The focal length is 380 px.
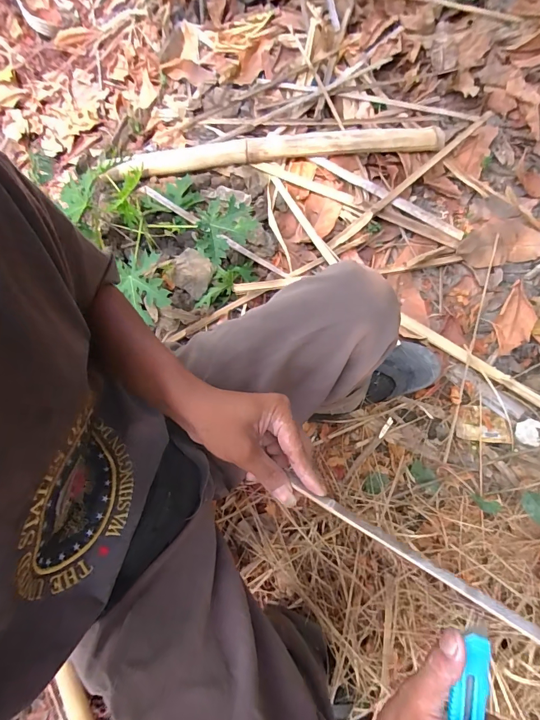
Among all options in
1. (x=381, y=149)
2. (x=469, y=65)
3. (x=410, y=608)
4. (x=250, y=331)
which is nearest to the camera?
(x=250, y=331)

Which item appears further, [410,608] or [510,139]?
[510,139]

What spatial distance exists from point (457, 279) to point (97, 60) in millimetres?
1567

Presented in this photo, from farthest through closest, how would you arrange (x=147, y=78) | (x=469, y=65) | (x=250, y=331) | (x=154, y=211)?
(x=147, y=78) → (x=469, y=65) → (x=154, y=211) → (x=250, y=331)

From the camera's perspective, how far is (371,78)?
3.653 feet

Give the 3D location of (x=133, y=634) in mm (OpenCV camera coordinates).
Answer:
(-143, 286, 398)

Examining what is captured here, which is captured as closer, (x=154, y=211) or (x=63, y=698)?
(x=63, y=698)

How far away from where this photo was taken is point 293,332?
40.5cm

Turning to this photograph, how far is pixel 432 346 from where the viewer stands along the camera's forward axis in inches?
33.49

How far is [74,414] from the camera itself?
306 millimetres

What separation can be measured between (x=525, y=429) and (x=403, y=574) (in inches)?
15.45

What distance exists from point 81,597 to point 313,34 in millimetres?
1479

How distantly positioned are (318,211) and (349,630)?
917 mm

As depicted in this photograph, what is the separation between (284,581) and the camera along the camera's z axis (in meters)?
0.73

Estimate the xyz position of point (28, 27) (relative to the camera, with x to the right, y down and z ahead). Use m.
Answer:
(-0.933, -1.285, 1.471)

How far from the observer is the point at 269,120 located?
1.05 m

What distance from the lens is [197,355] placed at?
48.1 cm

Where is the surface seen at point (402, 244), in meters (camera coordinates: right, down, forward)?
(0.335, -0.291, 0.965)

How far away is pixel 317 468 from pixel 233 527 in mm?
200

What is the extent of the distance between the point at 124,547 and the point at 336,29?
1.49m

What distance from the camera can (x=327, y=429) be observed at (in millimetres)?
809

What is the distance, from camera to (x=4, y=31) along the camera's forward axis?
150.9 centimetres
